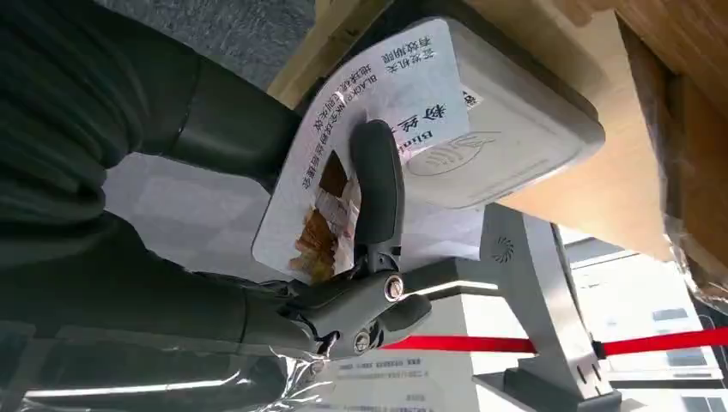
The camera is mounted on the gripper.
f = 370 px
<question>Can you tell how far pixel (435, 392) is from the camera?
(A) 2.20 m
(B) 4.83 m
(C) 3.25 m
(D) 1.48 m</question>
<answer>C</answer>
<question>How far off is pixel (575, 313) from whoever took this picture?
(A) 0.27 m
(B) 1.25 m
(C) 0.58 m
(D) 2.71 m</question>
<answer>B</answer>
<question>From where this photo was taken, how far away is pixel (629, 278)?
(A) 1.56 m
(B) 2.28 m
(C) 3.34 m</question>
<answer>C</answer>
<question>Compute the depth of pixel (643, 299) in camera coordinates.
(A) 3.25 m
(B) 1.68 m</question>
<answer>A</answer>
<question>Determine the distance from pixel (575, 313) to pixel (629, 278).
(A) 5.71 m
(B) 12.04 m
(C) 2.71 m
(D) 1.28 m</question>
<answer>C</answer>
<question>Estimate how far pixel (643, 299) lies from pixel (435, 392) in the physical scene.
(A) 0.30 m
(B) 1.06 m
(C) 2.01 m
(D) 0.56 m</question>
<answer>C</answer>
